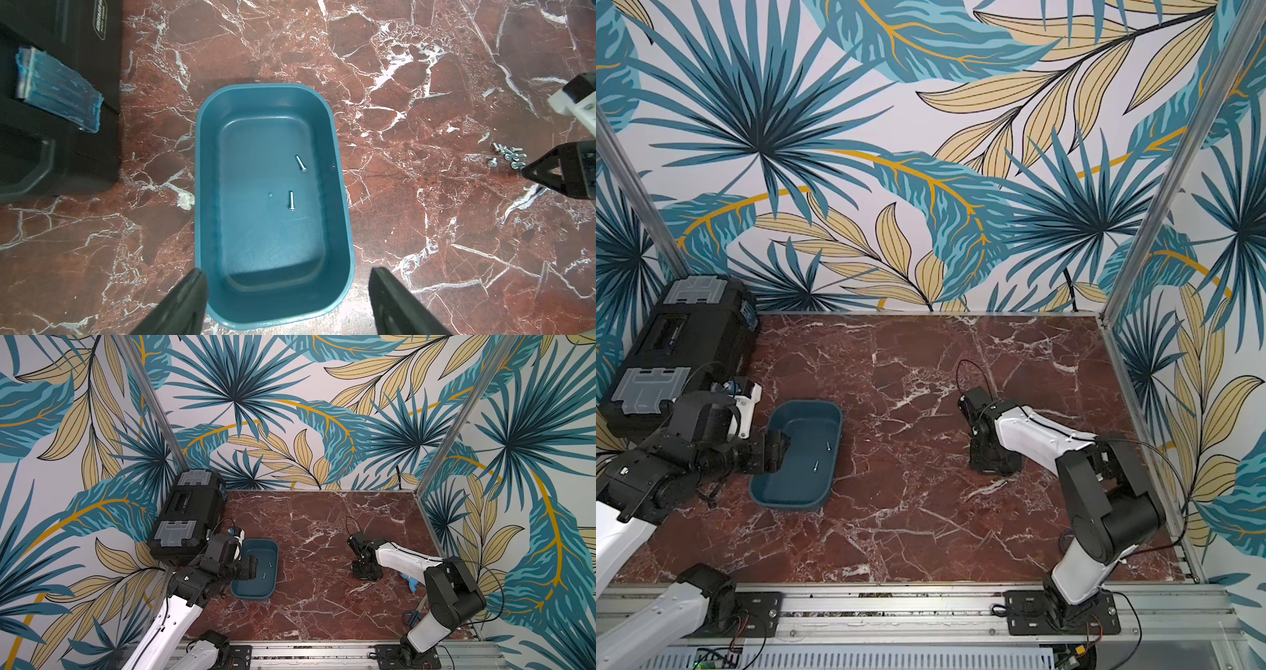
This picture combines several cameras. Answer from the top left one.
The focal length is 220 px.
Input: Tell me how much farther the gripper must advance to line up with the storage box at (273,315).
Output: ~2.5 inches
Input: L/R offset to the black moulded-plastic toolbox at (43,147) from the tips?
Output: left: 7.9 inches
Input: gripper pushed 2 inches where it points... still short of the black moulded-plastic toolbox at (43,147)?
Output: yes
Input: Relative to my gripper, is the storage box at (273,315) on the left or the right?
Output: left
